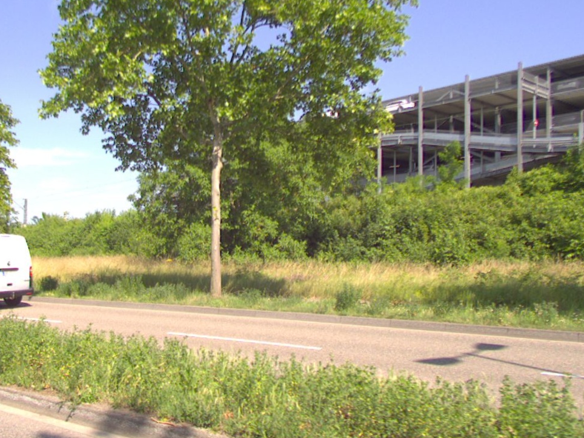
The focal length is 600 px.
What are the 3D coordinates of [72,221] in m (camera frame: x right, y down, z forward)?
(-28.70, 0.20, 75.69)

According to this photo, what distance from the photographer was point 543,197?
3411cm

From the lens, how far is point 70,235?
65.5 m

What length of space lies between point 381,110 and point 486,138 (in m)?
53.0

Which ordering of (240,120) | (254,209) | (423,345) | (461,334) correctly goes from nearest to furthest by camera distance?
(423,345), (461,334), (240,120), (254,209)

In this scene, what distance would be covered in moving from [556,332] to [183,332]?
20.2ft

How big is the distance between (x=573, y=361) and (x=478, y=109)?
6835 centimetres

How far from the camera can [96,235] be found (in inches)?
2429

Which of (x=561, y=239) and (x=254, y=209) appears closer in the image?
(x=561, y=239)

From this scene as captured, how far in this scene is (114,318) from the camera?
42.9ft

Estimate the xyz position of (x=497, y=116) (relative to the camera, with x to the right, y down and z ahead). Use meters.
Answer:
(22.04, -10.94, 73.12)

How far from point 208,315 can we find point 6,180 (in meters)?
15.5

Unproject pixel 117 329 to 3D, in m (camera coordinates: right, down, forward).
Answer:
(-3.34, 2.07, 11.20)

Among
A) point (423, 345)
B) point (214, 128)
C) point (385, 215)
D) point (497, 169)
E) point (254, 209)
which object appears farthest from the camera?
point (497, 169)

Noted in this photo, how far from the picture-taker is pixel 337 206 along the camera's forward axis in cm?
4684

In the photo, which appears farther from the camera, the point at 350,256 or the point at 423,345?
the point at 350,256

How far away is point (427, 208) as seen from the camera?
3845 centimetres

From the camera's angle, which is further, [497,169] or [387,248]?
[497,169]

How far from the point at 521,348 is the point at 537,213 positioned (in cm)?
2613

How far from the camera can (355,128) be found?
1821 cm

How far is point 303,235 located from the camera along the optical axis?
42.3m

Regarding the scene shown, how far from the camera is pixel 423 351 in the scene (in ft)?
30.1

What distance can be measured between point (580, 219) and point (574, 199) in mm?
4197
